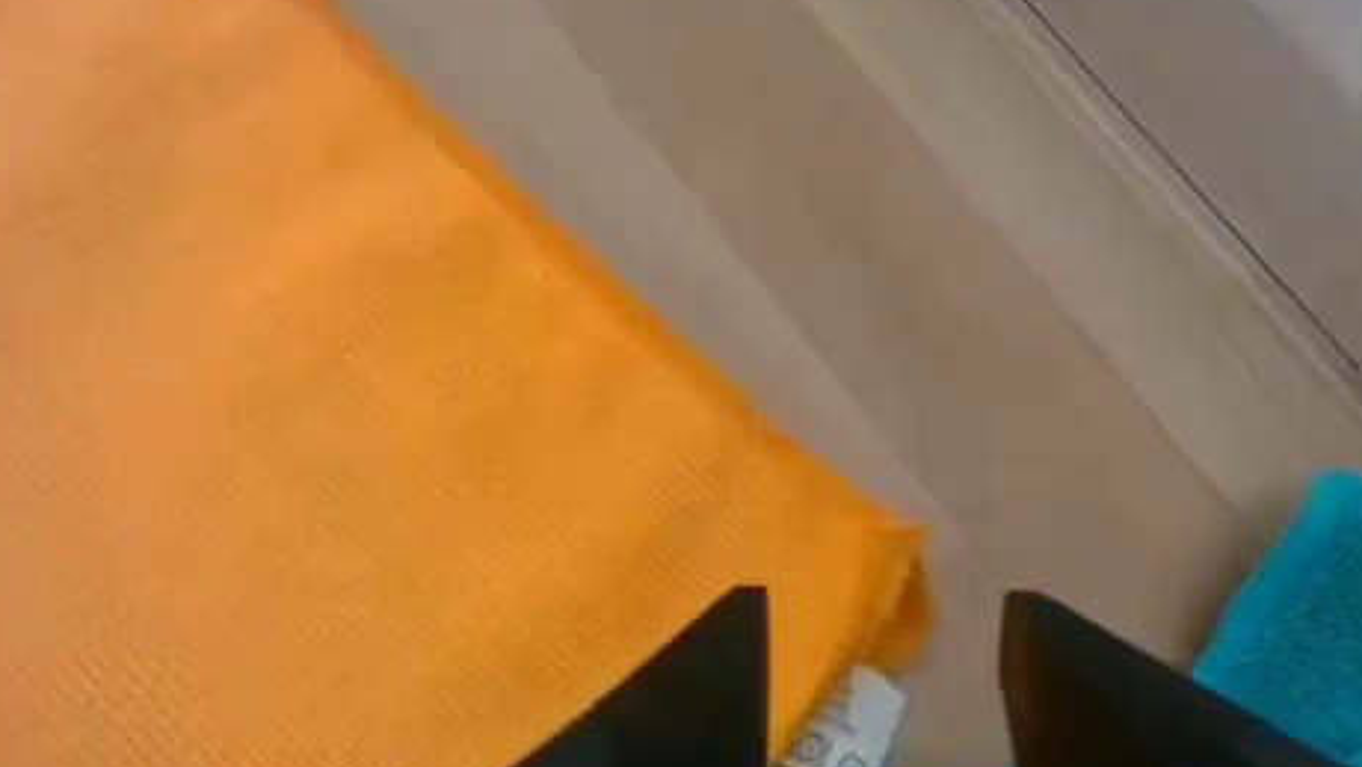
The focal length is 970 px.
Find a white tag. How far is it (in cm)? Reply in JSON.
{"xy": [845, 732], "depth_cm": 16.6}
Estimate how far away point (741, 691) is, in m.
0.08
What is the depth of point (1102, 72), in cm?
21.8
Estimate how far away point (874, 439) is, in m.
0.19
